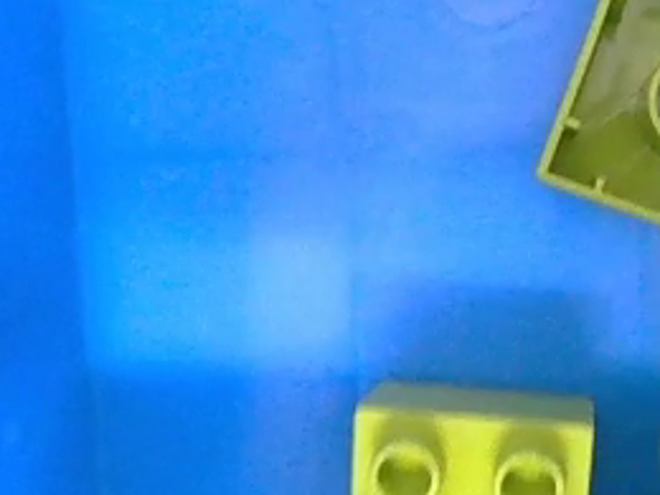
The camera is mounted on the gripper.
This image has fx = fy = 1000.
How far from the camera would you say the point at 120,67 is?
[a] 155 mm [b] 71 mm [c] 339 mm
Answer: a
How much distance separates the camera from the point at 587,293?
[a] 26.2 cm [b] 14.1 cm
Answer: b
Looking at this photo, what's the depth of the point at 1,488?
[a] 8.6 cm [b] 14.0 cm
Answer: b
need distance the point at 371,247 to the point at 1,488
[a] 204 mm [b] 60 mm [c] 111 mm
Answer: b
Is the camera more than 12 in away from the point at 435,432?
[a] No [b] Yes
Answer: a
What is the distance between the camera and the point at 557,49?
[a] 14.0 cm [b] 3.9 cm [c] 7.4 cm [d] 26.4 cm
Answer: a
